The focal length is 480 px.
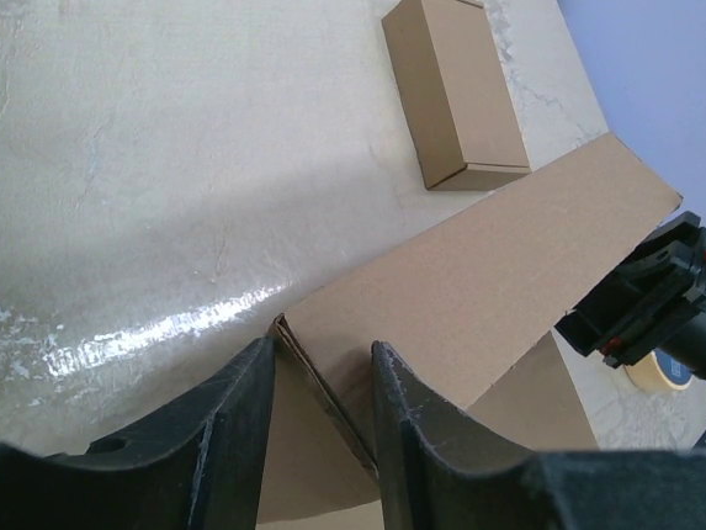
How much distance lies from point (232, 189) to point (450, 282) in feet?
0.690

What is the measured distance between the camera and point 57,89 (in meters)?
0.290

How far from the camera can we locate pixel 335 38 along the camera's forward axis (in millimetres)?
431

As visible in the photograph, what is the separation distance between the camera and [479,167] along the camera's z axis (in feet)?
1.364

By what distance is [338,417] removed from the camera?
5.56 inches

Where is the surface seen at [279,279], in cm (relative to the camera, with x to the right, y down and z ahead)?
(-5.3, 1.0, 34.1)

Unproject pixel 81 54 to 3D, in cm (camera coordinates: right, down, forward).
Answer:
(-17.3, -13.4, 30.3)

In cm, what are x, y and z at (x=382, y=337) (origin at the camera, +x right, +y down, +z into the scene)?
(1.0, 2.3, 15.6)

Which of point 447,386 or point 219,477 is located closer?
point 219,477

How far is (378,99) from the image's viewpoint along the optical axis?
44.2cm

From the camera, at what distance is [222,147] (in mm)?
342

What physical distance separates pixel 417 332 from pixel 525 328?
0.157ft

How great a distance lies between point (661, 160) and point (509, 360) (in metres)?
0.673

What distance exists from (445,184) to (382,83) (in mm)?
113

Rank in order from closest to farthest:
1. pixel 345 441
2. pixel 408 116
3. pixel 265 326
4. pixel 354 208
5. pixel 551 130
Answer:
pixel 345 441 → pixel 265 326 → pixel 354 208 → pixel 408 116 → pixel 551 130

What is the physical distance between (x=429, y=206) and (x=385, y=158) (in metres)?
0.060

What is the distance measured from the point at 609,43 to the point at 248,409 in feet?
2.638

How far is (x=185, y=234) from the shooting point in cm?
31.2

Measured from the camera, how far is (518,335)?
0.583ft

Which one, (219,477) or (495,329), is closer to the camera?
(219,477)

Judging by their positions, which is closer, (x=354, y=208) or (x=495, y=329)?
(x=495, y=329)

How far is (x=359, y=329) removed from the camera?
15.4 centimetres

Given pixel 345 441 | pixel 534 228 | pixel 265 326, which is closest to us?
pixel 345 441
